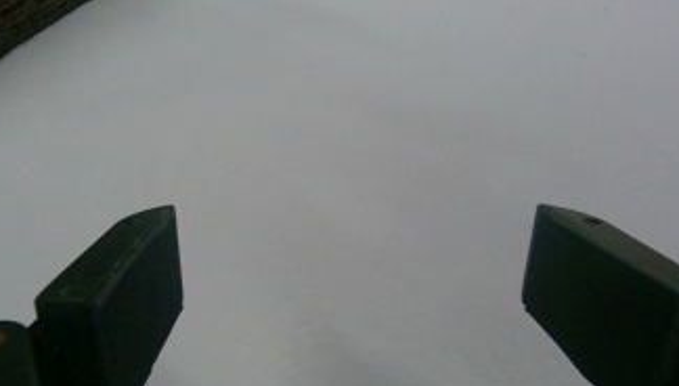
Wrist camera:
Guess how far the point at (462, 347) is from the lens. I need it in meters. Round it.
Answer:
0.17 m
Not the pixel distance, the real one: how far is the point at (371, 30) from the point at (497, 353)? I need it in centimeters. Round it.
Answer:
19 cm
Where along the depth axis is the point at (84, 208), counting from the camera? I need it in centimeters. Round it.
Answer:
23 cm
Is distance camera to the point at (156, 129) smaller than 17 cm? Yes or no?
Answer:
no
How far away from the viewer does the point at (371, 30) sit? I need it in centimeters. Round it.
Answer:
28 cm
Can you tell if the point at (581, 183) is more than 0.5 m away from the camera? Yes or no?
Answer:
no
